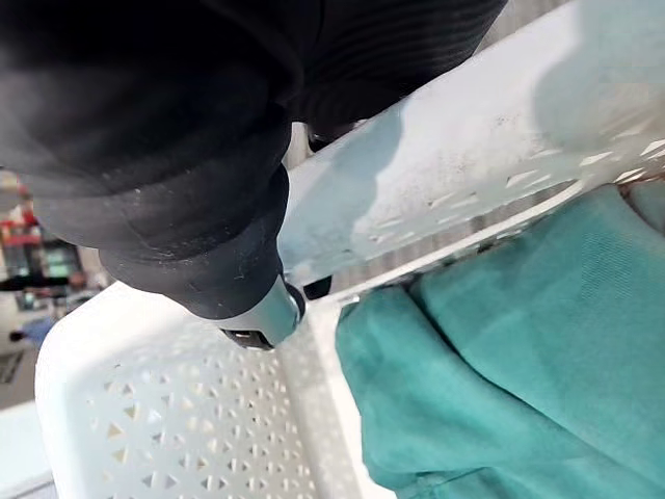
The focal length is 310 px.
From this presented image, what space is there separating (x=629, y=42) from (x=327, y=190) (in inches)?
2.85

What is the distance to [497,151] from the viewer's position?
0.081 m

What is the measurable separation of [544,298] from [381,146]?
0.098 metres

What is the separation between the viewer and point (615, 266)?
4.31 inches

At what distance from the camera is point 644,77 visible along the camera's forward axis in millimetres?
68

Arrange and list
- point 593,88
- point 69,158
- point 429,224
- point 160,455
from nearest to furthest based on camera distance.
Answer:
point 69,158, point 593,88, point 429,224, point 160,455

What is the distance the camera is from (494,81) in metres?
0.069

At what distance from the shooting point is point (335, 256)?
108mm

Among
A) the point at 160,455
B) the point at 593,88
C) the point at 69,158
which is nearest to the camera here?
the point at 69,158

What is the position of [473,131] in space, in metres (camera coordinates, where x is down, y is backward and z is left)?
(-0.032, -0.076, -0.036)

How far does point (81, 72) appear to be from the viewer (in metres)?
0.032

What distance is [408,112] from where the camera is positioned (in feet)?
0.247

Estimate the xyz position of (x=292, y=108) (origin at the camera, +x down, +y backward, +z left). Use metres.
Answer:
(-0.034, -0.071, 0.007)

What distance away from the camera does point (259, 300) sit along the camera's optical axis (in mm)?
80

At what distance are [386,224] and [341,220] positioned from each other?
1.4 centimetres

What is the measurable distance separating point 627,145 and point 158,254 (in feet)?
0.414

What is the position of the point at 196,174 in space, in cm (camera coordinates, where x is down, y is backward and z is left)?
(-1.3, -4.6, 1.8)

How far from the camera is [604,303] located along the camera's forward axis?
111 mm

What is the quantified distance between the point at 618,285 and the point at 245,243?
128mm

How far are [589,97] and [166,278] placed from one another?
102mm

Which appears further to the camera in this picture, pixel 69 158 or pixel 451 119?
pixel 451 119

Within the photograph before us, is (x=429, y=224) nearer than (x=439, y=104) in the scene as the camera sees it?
No

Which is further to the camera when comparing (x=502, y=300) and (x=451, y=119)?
(x=502, y=300)
